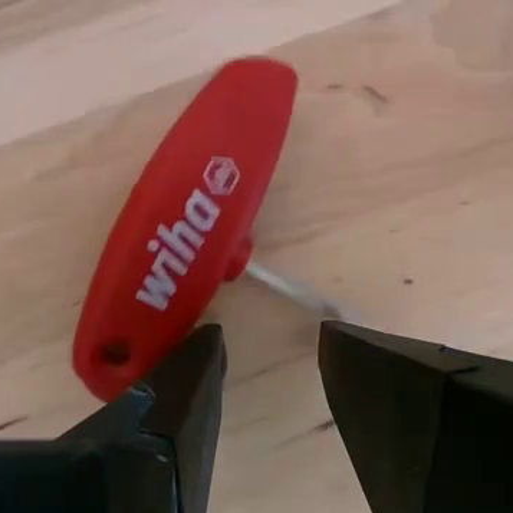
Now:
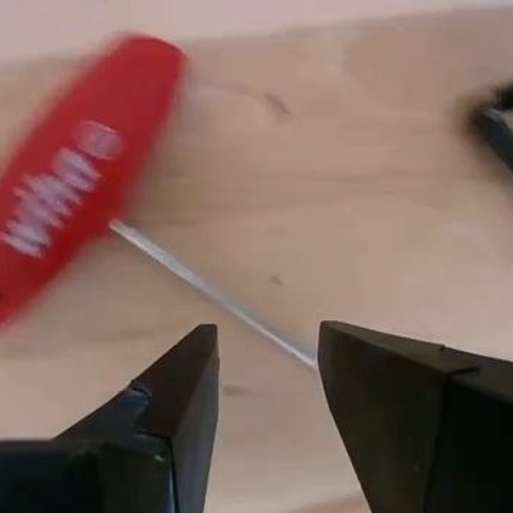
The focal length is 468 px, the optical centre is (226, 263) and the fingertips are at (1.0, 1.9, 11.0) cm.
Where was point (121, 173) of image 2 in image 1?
[241, 204]
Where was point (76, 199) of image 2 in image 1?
[198, 239]
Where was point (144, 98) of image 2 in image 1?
[257, 119]
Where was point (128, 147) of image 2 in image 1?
[245, 175]
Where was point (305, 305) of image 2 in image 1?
[439, 303]
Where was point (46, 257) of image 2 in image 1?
[172, 306]
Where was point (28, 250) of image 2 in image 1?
[153, 303]
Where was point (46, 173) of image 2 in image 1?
[167, 220]
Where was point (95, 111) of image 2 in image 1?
[209, 144]
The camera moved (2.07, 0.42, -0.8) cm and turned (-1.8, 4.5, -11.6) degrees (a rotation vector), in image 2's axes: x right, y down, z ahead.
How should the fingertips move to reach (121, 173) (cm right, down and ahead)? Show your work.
Match in image 1: (241, 204)
Lens distortion: small
With the camera's turn undone = (241, 204) rotated by (1.8, -4.5, 11.6) degrees = (218, 190)
Disparity in x = 218 - 121 = 97 px
Pixels from centre = 218 - 226 = -8 px
Depth = (focal length * move right - pixels from centre * move ahead) / disparity = (468 * 2.07 - (-8) * (-0.8)) / 97 = (968.76 - 6.4) / 97 = 962.36 / 97 = 9.9 cm
Right of the camera = (x - centre x) * depth / focal length = (121 - 226) * 9.9 / 468 = -2.2 cm
Down from the camera = (y - centre y) * depth / focal length = (173 - 263) * 9.9 / 468 = -1.9 cm
Offset = (right, down, depth) - fingertips = (-2.2, -1.9, 9.9) - (1.0, 1.9, 11.0) = (-3.2, -3.8, -1.1) cm
Would the fingertips close on that exact spot? no
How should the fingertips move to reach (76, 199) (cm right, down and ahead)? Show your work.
Match in image 1: (198, 239)
Lens distortion: small
With the camera's turn undone = (198, 239) rotated by (1.8, -4.5, 11.6) degrees = (168, 215)
Disparity in x = 168 - 76 = 92 px
Pixels from centre = 168 - 226 = -58 px
Depth = (focal length * move right - pixels from centre * move ahead) / disparity = (468 * 2.07 - (-58) * (-0.8)) / 92 = (968.76 - 46.4) / 92 = 922.36 / 92 = 10.0 cm
Right of the camera = (x - centre x) * depth / focal length = (76 - 226) * 10.0 / 468 = -3.2 cm
Down from the camera = (y - centre y) * depth / focal length = (199 - 263) * 10.0 / 468 = -1.4 cm
Offset = (right, down, depth) - fingertips = (-3.2, -1.4, 10.0) - (1.0, 1.9, 11.0) = (-4.2, -3.3, -1.0) cm
Would the fingertips close on that exact spot? no
